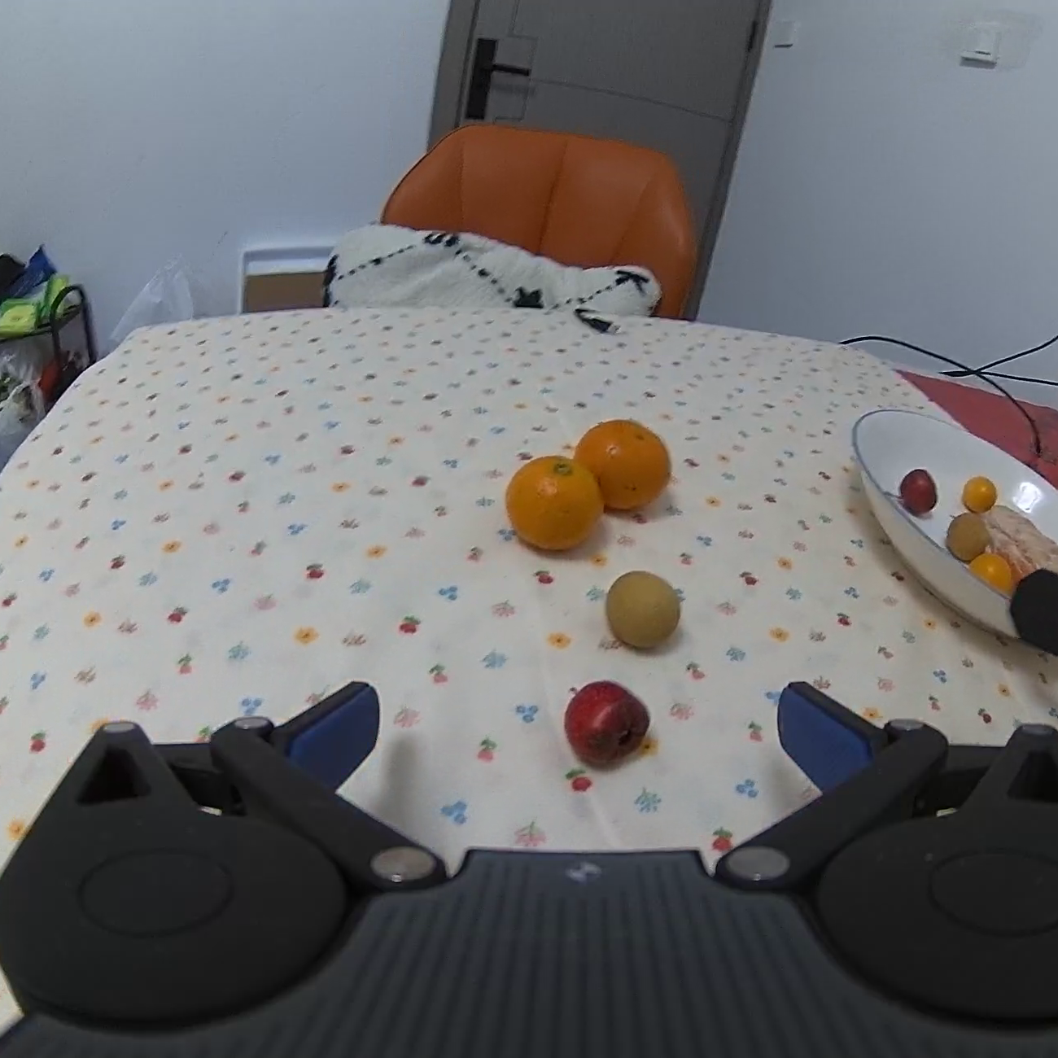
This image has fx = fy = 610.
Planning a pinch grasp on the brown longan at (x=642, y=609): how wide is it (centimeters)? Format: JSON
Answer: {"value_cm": 2.7}
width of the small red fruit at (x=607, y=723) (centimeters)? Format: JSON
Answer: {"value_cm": 2.4}
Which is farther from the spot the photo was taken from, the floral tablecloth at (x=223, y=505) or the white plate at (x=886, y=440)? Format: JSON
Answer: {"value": "white plate"}
